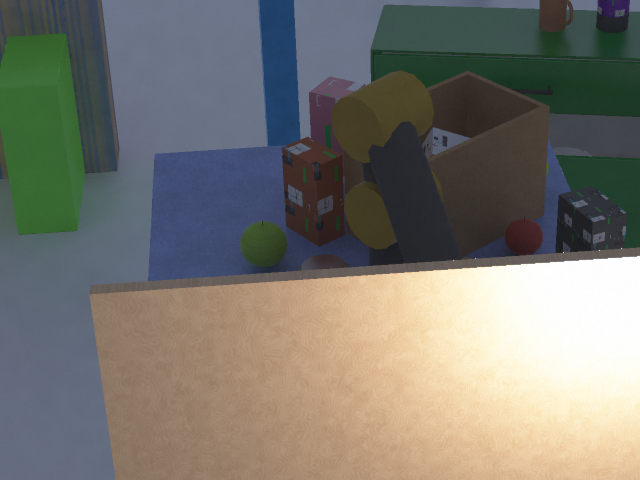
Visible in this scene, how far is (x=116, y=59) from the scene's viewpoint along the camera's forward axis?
17.324 feet

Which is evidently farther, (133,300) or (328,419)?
(328,419)

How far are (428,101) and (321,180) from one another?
345 millimetres

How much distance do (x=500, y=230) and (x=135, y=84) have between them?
271.5 centimetres

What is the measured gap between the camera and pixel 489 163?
2516 millimetres

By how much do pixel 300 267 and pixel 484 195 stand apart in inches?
13.42

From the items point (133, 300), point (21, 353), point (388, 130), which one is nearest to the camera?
point (133, 300)

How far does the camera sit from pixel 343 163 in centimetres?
269.5

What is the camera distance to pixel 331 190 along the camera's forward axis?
2.577m

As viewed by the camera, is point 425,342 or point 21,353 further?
point 21,353

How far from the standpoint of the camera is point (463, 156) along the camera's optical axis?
2.463m

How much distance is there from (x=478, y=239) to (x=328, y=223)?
26.4 cm

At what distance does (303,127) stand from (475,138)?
2339mm

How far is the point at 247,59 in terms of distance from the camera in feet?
17.195

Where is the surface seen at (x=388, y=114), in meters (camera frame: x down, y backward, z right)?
(-0.188, -2.215, 0.102)

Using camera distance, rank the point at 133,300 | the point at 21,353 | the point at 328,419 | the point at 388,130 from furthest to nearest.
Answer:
1. the point at 21,353
2. the point at 388,130
3. the point at 328,419
4. the point at 133,300

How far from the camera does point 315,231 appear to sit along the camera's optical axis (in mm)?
2606

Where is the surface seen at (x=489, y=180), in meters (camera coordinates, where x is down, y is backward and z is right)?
(-0.102, -2.535, 0.290)

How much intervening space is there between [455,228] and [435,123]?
0.246 metres

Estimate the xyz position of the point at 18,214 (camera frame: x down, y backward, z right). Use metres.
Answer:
(-0.073, -4.237, -0.862)

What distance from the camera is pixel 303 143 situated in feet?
8.533

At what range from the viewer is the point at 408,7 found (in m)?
3.734

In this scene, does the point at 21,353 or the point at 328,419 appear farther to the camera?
the point at 21,353
